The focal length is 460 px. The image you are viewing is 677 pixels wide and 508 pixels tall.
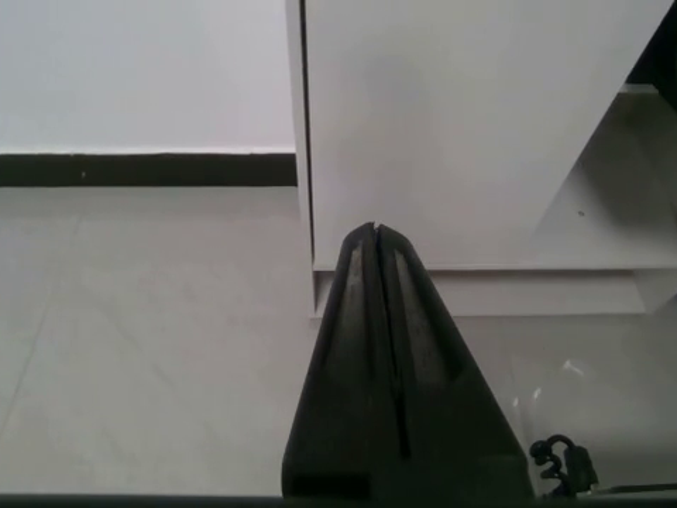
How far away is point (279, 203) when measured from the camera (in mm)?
713

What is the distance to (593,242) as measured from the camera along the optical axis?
0.529 m

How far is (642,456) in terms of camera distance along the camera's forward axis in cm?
53.1

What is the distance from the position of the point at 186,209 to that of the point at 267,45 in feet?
0.902

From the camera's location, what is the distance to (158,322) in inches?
23.73

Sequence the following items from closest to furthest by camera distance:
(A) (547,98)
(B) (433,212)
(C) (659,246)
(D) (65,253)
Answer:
(A) (547,98) < (B) (433,212) < (C) (659,246) < (D) (65,253)

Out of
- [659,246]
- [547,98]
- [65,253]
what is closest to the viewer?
[547,98]

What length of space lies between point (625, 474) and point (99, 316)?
0.671m

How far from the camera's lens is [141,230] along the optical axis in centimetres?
68.0

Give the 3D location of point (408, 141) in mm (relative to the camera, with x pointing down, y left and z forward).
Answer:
(-89, -55, 368)

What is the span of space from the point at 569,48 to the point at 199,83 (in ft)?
1.477

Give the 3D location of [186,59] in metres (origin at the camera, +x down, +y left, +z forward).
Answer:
(-0.241, 0.189, 0.571)

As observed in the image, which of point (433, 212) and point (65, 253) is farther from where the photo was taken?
point (65, 253)

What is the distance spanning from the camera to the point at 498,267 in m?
0.525

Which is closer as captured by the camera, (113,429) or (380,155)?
(380,155)

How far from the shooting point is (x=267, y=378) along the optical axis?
22.29 inches

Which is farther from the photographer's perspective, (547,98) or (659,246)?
(659,246)

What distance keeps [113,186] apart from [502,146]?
0.594 metres

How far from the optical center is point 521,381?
578mm

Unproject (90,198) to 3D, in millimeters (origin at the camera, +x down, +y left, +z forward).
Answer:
(-86, 384, 709)

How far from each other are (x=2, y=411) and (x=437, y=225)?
0.544 meters

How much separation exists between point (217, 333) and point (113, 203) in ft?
0.924

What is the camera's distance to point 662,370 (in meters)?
0.592
